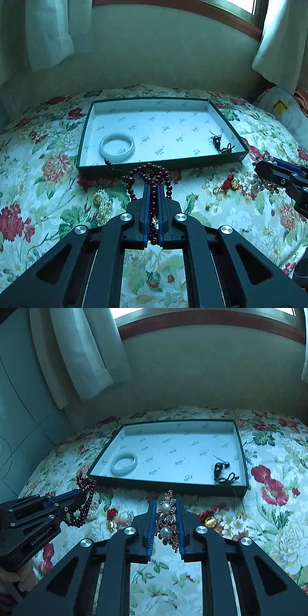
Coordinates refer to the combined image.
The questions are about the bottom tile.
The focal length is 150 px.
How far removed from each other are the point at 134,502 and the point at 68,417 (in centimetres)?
79.4

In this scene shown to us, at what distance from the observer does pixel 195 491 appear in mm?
234

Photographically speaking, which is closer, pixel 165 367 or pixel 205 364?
pixel 205 364

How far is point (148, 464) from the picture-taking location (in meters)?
0.331

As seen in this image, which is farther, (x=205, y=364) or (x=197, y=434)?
(x=205, y=364)

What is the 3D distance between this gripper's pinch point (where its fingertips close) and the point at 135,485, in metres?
0.156

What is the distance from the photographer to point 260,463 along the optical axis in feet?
0.817

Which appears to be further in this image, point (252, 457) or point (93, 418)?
point (93, 418)

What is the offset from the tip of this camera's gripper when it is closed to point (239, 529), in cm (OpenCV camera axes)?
(11.6, 6.3, 4.8)

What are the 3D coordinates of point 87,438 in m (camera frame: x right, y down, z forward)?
(-0.285, -0.100, 0.568)

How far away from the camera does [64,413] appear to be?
74.2cm

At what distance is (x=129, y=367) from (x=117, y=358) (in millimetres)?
65

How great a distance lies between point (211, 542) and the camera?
62 millimetres

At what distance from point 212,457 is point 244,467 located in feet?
0.267

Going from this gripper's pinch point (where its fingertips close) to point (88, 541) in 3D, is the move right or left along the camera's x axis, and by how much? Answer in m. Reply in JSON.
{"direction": "left", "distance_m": 0.048}

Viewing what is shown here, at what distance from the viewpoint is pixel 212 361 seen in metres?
0.425

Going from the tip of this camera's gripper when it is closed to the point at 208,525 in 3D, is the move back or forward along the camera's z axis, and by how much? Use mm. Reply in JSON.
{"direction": "forward", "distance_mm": 65}

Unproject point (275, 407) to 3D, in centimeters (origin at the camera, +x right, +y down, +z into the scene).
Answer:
(52.4, -24.6, 43.5)

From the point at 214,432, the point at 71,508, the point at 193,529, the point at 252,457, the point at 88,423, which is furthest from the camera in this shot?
the point at 88,423

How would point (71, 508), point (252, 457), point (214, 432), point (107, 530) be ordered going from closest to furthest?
point (71, 508) → point (107, 530) → point (252, 457) → point (214, 432)

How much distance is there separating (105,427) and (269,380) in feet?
2.406

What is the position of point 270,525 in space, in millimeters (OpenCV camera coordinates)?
(182, 100, 158)

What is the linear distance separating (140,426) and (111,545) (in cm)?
39.4

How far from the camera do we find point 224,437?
0.333 meters

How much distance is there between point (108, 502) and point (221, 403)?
556 millimetres

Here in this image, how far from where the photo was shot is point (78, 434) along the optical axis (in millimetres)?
654

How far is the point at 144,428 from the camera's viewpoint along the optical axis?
42.8cm
